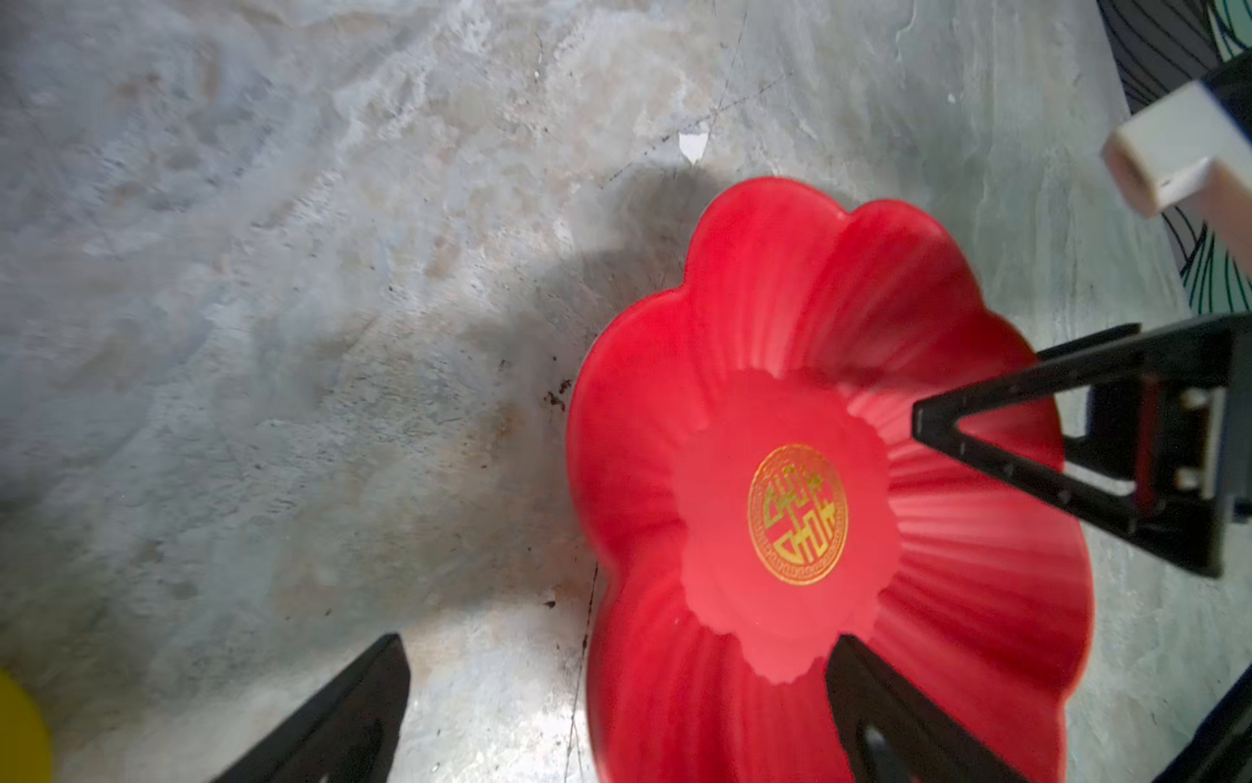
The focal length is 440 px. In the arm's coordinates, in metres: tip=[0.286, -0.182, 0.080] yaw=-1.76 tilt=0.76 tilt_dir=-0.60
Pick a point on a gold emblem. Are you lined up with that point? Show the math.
Gold emblem: at (797, 501)
Spot straight below the gripper: (542, 595)
Offset right in the image ≈ 0.119 m
Offset up in the image ≈ 0.031 m
Image right, in the arm's axes = (cos(yaw), sin(yaw)) = (cos(-1.76), sin(-1.76)) = (-0.188, -0.982)
Image up, in the arm's axes = (-sin(yaw), cos(yaw)) = (0.982, -0.188)
Move = offset right × image right + offset up × image up = 0.119 × (-0.188, -0.982) + 0.031 × (0.982, -0.188) = (0.008, -0.123) m
Goal = tip + move = (0.286, -0.182) + (0.008, -0.123) = (0.294, -0.305) m
Distance to move = √(0.008² + (-0.123)²) = 0.123 m
Lined up (within 0.02 m)? 0.123 ≥ 0.02, so no
